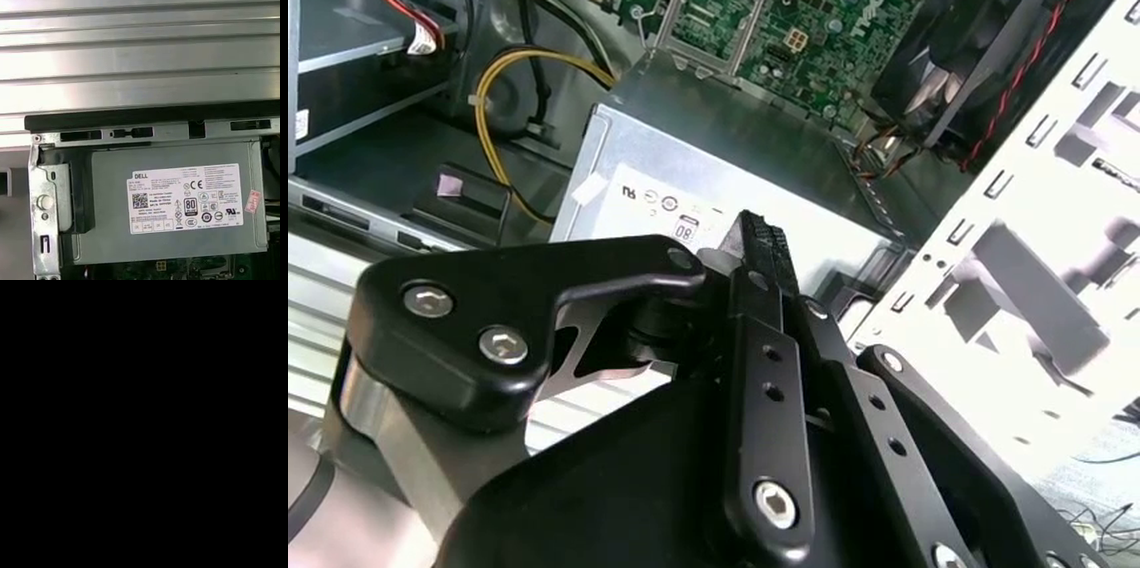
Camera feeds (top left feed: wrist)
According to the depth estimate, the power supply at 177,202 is 22 centimetres from the camera.
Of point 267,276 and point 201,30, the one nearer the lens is point 267,276.
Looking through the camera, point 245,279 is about 35 centimetres away.
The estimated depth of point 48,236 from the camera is 21 centimetres.
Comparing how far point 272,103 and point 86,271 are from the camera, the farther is point 86,271.
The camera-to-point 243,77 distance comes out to 38 centimetres.
